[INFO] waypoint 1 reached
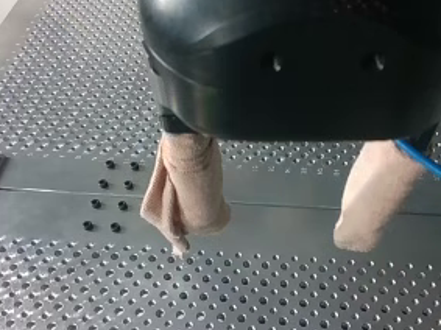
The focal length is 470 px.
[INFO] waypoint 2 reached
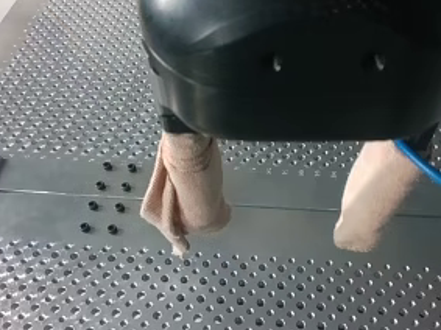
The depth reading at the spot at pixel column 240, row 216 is 53.4 centimetres.
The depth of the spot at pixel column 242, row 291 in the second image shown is 47.3 centimetres.
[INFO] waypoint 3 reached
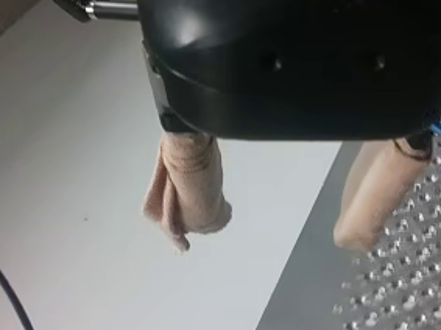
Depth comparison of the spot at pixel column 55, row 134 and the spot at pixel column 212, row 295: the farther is the spot at pixel column 55, row 134.
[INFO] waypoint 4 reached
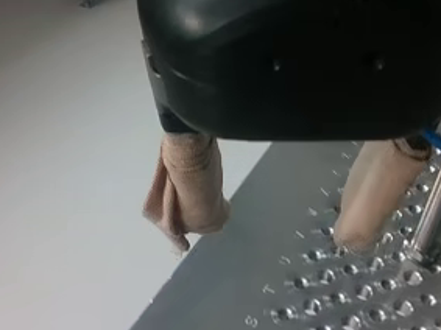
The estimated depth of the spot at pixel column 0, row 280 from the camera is 113.1 centimetres.
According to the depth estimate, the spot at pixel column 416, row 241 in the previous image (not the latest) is 33.7 centimetres from the camera.
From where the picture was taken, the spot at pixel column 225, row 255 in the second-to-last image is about 126.2 centimetres away.
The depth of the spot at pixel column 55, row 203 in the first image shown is 56.0 centimetres.
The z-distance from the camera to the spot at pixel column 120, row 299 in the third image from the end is 47.5 centimetres.
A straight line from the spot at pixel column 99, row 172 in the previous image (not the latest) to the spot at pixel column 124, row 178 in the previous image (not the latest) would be 10.5 centimetres long.
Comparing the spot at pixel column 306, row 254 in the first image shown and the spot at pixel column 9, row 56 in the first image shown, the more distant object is the spot at pixel column 9, row 56 in the first image shown.
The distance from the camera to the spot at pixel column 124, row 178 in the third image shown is 154.2 centimetres.
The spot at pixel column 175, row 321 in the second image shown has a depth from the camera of 45.6 centimetres.
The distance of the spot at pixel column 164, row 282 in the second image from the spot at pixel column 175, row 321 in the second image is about 4.5 centimetres.
